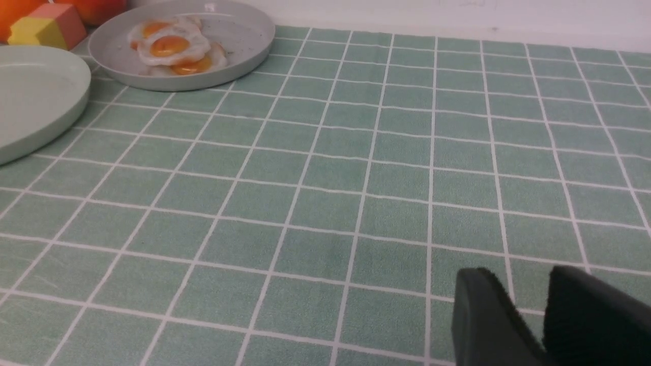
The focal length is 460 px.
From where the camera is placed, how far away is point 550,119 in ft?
1.340

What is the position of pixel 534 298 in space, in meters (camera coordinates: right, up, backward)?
(0.116, -0.062, -0.270)

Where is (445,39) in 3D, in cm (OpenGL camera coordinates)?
(12.5, 17.2, -52.6)

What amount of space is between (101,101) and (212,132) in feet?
0.393

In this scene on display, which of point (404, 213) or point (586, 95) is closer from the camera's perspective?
point (404, 213)

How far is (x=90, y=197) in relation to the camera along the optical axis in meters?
0.331

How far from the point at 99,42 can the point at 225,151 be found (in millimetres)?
230

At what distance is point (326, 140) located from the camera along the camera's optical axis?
384 millimetres

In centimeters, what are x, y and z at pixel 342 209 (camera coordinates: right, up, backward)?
(0.5, -1.3, -32.3)

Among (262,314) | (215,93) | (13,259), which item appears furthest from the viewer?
(215,93)

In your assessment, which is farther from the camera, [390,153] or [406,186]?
[390,153]

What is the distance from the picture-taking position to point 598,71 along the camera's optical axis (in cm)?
47.2

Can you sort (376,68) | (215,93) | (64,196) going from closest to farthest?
1. (64,196)
2. (215,93)
3. (376,68)

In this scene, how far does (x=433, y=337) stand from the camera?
0.822 ft

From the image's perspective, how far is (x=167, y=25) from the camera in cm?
52.1

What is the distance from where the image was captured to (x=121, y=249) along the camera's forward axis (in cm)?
29.6

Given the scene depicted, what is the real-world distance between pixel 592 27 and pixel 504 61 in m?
0.114

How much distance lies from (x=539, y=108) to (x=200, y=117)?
30.5 centimetres

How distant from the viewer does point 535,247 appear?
29.8 cm

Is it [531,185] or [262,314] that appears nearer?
[262,314]

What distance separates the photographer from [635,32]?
50.2 cm

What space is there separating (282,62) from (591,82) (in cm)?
30.9
